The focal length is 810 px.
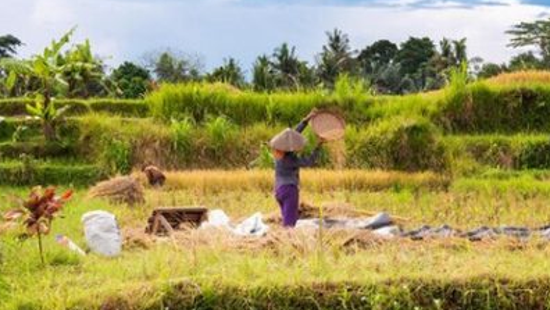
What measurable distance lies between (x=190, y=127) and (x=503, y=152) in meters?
5.82

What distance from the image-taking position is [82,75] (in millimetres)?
19673

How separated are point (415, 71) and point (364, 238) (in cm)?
4600

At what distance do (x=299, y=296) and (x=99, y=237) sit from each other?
2.28 m

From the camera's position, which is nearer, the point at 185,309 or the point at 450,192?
the point at 185,309

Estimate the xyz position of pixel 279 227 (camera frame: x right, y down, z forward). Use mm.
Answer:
(48, 678, 7611)

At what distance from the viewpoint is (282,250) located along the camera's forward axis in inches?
244

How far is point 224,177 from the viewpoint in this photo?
1220 centimetres

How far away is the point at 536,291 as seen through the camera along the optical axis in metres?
5.01

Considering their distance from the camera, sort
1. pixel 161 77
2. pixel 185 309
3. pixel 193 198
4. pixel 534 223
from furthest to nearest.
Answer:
pixel 161 77, pixel 193 198, pixel 534 223, pixel 185 309

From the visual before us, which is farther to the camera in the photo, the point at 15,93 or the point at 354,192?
the point at 15,93

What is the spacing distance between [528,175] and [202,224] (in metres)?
6.76

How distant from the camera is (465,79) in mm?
16533

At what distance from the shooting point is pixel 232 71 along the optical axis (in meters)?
29.3

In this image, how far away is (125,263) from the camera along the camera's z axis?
6.03m

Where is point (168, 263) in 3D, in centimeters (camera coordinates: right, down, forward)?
(-75, 77, 583)

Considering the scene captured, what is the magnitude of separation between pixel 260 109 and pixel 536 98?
5.71 metres

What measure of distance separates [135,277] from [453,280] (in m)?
2.14

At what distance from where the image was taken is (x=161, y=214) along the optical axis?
807cm

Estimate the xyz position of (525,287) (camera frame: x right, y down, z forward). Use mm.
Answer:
(1607, 847, 5031)

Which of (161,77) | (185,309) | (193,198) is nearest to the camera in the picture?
(185,309)

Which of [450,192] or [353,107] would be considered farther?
[353,107]

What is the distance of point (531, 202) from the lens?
32.1 ft
